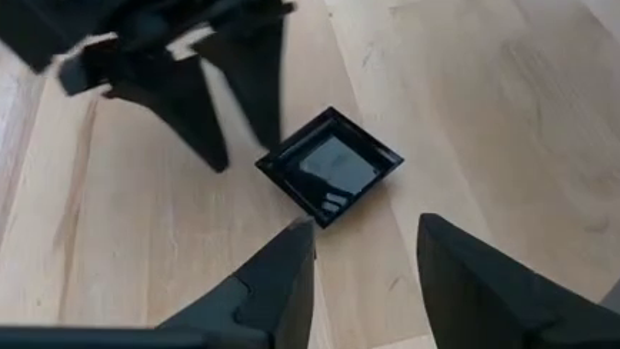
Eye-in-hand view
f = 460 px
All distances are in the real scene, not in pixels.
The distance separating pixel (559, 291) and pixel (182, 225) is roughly 236 millimeters.
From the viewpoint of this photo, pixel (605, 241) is 235 millimeters away.
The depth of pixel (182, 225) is 275 millimeters.
